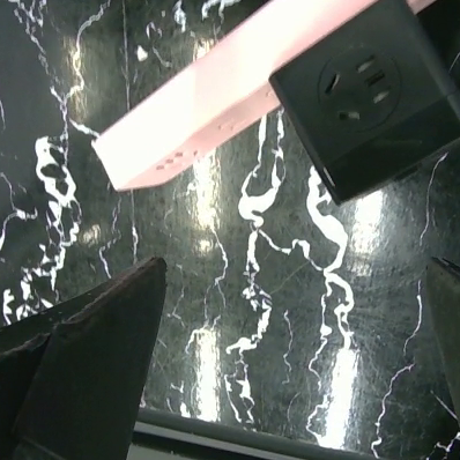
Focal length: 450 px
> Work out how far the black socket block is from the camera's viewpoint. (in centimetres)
16.4
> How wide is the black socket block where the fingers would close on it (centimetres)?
5.7
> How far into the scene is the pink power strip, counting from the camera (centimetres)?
19.3
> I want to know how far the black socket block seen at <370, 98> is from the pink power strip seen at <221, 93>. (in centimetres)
6.6
